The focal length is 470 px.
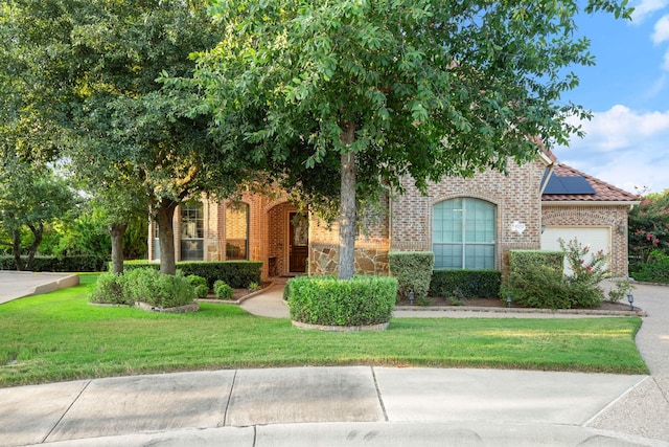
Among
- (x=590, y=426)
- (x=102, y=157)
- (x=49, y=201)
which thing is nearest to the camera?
(x=590, y=426)

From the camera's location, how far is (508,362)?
543cm

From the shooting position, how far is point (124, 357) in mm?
5738

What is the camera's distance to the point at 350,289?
24.4ft

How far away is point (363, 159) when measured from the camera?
1042 cm

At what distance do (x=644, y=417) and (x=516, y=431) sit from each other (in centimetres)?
128

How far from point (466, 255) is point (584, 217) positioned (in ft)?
22.4

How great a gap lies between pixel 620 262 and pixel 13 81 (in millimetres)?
19338

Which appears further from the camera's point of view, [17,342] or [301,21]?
[17,342]

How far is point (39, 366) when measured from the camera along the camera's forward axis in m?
5.47

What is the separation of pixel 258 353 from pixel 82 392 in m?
1.94

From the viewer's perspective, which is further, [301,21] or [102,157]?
[102,157]

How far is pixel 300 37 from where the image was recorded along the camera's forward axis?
244 inches

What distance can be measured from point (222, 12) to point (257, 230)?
10.5 metres

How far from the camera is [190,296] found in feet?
34.7

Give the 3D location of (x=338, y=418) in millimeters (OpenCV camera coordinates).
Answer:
(32, 1695, 4105)

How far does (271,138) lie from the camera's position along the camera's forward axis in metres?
8.77

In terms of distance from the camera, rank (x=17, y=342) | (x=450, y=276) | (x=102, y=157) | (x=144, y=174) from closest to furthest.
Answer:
(x=17, y=342), (x=102, y=157), (x=144, y=174), (x=450, y=276)

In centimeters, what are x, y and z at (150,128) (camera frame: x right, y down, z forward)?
(-327, -169, 835)

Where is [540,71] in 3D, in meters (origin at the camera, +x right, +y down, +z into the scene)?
(3.49, -2.56, 7.96)

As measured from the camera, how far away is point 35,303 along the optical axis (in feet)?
37.9

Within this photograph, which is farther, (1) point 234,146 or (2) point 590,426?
(1) point 234,146

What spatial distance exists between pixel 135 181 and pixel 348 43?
6.07 meters
